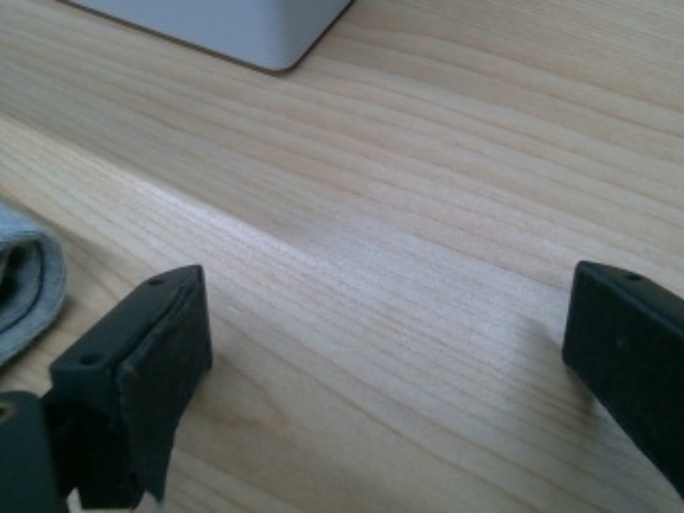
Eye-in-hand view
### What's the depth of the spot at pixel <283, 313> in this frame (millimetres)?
Its depth is about 105 mm.

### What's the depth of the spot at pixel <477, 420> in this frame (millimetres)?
Its depth is about 93 mm.

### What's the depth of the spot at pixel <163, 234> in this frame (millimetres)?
Its depth is about 116 mm.

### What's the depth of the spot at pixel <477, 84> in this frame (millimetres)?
Its depth is about 140 mm.

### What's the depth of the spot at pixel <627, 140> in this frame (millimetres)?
Its depth is about 129 mm.

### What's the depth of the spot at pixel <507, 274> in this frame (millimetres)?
Its depth is about 109 mm.

